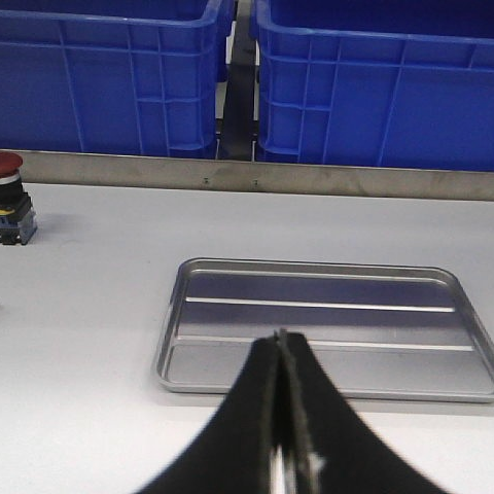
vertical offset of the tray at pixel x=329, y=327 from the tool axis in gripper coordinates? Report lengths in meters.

0.128m down

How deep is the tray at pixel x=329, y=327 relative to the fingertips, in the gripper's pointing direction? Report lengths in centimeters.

~23.4cm

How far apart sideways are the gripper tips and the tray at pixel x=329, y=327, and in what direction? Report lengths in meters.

0.040m right

